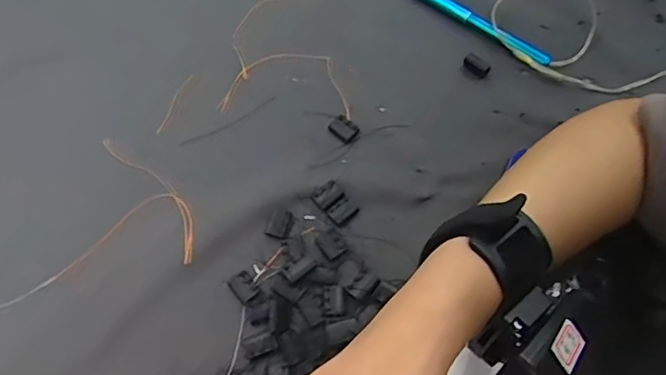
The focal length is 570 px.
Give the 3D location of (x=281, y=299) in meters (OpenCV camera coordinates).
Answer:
(-0.033, 0.071, 0.367)

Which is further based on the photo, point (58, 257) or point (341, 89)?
point (58, 257)

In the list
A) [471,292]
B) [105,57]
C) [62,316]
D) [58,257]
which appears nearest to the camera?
[471,292]

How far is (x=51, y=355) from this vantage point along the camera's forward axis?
39.1cm

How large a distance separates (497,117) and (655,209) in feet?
0.457

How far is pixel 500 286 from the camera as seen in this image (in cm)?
25.0

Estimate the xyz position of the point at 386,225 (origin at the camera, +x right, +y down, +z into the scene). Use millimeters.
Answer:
(36, 26, 388)

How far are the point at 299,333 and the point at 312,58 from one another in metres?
0.213

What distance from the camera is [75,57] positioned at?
0.562 m

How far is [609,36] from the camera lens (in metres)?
0.439

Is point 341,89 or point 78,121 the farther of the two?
point 78,121

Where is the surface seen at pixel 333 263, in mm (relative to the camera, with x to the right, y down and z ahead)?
(0, 50, 376)

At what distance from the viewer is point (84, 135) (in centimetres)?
59.4

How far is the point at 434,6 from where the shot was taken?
1.541 ft

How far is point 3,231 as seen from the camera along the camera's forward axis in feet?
1.999

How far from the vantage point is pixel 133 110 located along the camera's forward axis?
0.576 meters

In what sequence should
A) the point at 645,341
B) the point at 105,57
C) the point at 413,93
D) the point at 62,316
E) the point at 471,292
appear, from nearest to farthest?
the point at 471,292
the point at 645,341
the point at 62,316
the point at 413,93
the point at 105,57

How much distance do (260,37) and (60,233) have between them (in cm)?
33.7

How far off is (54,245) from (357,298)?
0.410 metres

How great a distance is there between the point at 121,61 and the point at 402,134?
298 millimetres

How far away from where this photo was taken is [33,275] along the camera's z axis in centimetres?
61.9

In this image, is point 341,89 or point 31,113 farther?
point 31,113

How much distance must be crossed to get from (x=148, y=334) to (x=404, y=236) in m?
0.192
